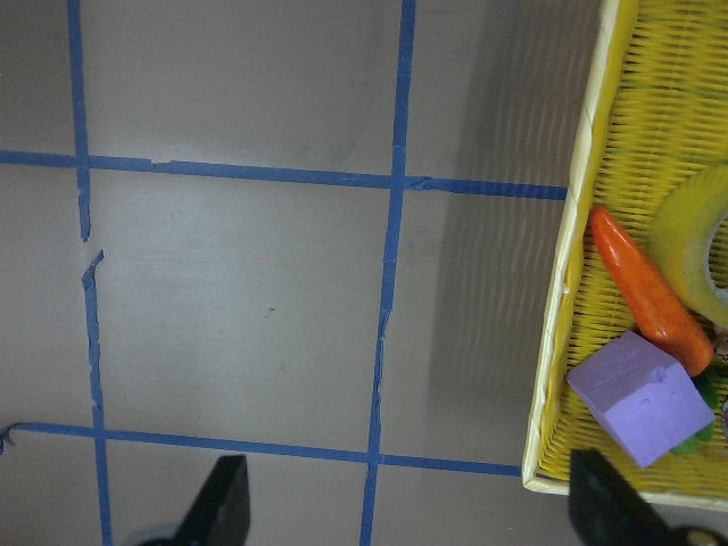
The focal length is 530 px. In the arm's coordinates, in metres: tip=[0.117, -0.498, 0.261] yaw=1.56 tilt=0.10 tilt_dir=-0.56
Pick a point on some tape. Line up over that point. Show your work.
Tape: pixel (688, 218)
Spot straight below the gripper: (400, 285)
Error right in the image ≈ 0.191 m
Error up in the image ≈ 0.052 m
Image right, in the arm's axes = (cos(yaw), sin(yaw)) = (cos(1.56), sin(1.56)) = (0.011, 1.000)
Image up, in the arm's axes = (-sin(yaw), cos(yaw)) = (-1.000, 0.011)
Move = error right × image right + error up × image up = 0.191 × (0.011, 1.000) + 0.052 × (-1.000, 0.011) = (-0.050, 0.192) m
Goal = tip + move = (0.117, -0.498) + (-0.050, 0.192) = (0.067, -0.306) m
Length of the move = √((-0.050)² + 0.192²) = 0.198 m
Lined up already (within 0.02 m)? 0.198 ≥ 0.02, so no
